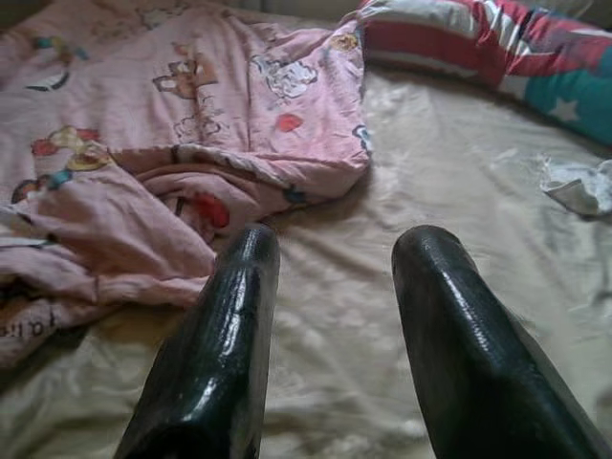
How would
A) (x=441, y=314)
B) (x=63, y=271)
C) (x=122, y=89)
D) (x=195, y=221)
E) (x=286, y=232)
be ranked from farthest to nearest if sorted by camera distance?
(x=122, y=89) > (x=286, y=232) > (x=195, y=221) > (x=63, y=271) > (x=441, y=314)

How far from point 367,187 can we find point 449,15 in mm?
585

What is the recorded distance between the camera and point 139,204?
1.593 ft

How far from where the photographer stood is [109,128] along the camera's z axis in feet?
2.297

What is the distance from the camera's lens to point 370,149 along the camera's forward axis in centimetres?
69.9

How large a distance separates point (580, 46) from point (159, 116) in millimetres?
897

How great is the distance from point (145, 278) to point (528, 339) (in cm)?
44.1

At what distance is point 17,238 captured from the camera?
0.446m

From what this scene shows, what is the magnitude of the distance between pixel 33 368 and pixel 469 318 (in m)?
0.480

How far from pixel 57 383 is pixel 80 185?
0.241m

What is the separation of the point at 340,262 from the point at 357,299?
6.5 cm

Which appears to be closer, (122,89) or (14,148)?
(14,148)

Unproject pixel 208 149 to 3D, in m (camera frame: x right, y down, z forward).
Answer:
(-0.142, -0.115, 0.549)

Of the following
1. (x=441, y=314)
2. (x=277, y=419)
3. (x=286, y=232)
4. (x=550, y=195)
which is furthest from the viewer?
(x=550, y=195)

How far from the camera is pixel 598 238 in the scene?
2.103 feet

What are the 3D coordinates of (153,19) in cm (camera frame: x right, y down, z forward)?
(-44.8, -60.9, 110.3)

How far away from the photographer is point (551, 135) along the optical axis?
2.837 feet

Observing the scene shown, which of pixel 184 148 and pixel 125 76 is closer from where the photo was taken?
pixel 184 148

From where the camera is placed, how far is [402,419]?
0.396m

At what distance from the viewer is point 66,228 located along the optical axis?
1.537 ft

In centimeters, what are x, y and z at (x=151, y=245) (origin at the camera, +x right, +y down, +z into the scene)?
(-18.8, 1.9, 45.9)

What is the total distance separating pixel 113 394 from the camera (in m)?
0.387
